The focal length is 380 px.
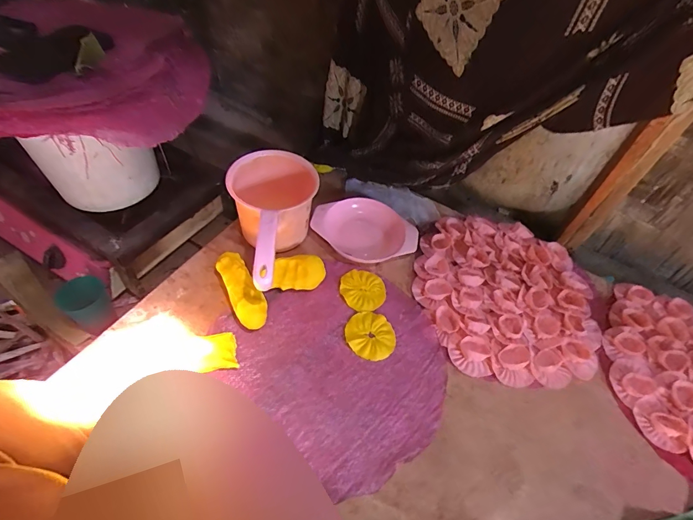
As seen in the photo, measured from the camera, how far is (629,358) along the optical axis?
1.979ft

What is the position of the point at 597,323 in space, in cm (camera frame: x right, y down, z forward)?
(41.9, 10.7, 64.0)

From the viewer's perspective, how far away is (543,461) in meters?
0.506

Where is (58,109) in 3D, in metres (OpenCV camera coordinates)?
(-0.385, -0.201, 0.512)

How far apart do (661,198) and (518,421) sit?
0.545m

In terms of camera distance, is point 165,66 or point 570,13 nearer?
point 570,13

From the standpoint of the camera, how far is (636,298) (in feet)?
2.214

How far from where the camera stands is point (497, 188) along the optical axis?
868 mm

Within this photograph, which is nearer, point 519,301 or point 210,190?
point 519,301

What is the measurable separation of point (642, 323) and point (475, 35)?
0.543m

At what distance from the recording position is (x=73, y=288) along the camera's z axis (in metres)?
0.692

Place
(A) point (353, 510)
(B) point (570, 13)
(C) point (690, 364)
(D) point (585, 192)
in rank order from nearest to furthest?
(A) point (353, 510) → (B) point (570, 13) → (C) point (690, 364) → (D) point (585, 192)

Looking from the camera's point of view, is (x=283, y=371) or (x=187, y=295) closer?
(x=283, y=371)

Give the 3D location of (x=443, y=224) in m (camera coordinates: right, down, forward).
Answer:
(0.191, -0.070, 0.753)

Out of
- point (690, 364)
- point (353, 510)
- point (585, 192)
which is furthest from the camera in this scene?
point (585, 192)

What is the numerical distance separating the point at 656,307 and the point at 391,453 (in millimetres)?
537

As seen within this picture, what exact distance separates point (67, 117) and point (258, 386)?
17.35 inches

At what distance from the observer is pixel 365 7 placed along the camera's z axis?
2.125ft

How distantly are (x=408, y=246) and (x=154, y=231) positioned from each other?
0.482 metres

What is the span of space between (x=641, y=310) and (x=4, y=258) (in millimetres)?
1281

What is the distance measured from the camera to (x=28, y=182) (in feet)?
2.739

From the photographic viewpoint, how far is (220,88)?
1104 millimetres

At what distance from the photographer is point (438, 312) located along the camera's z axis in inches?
24.48
